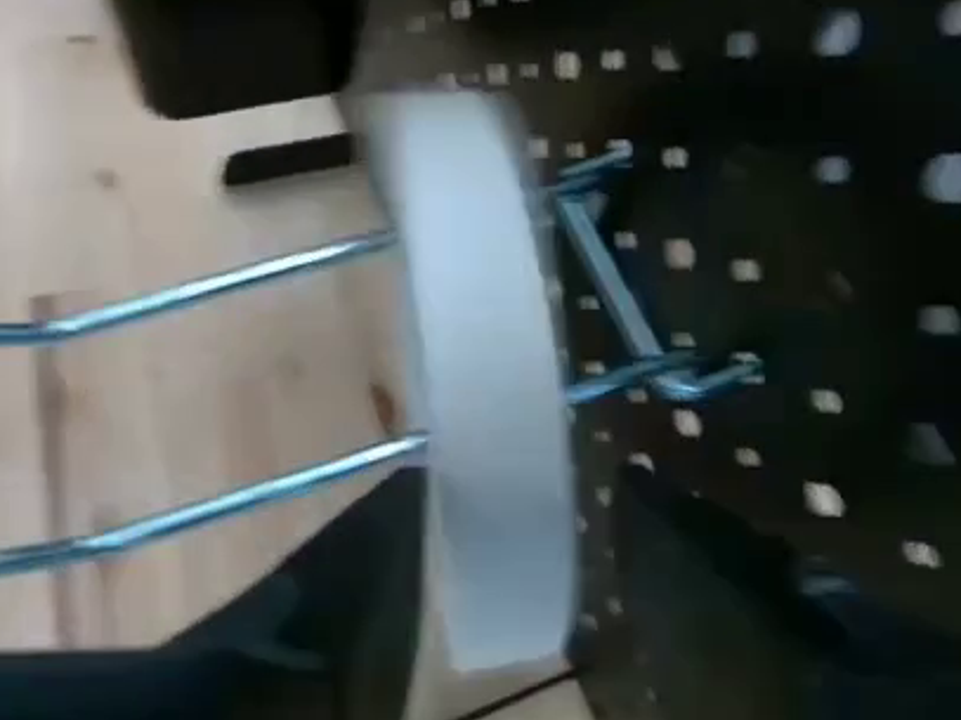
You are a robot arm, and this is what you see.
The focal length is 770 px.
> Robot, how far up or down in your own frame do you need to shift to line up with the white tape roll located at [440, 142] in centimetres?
up by 4.7 cm
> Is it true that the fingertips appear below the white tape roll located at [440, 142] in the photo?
yes
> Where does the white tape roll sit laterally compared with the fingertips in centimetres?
left by 1.1 cm
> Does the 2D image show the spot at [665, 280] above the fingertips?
yes
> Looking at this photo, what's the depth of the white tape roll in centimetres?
about 10.6 cm
